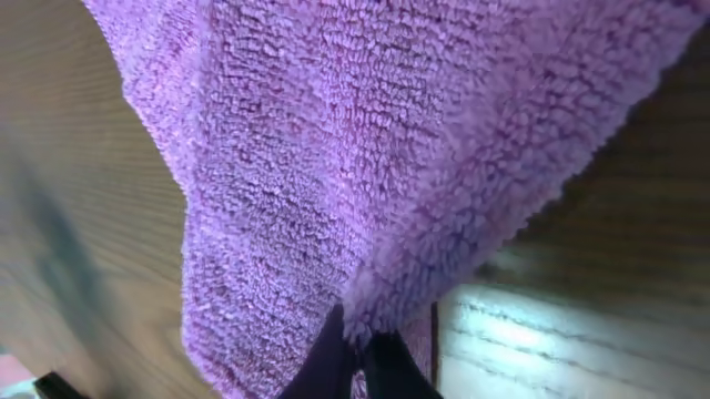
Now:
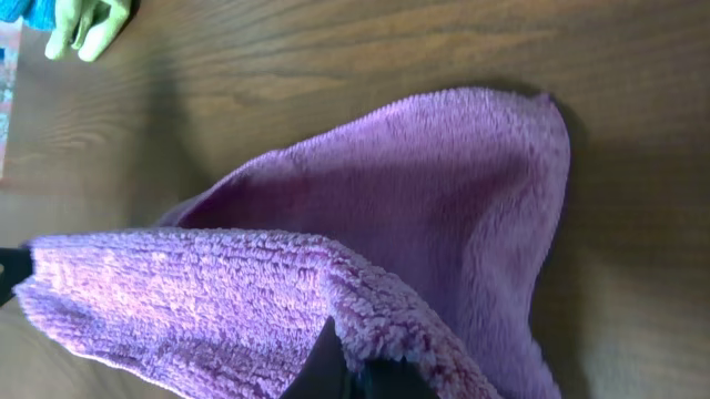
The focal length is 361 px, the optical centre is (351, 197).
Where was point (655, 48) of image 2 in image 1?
out of view
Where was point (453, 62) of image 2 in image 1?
out of view
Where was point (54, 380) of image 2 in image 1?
[45, 321]
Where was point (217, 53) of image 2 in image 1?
out of view
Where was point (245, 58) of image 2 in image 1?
out of view
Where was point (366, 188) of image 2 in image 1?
out of view
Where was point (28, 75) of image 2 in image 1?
out of view
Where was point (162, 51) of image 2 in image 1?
out of view
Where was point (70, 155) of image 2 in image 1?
out of view
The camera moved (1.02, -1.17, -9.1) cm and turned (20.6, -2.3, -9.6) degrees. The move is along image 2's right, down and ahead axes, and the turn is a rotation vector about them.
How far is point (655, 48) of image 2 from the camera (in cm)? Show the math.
Same point in image 1: out of view, so can't triangulate
Depth ≈ 12.3 cm
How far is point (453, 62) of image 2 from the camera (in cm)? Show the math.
Same point in image 1: out of view, so can't triangulate
Depth ≈ 16.7 cm
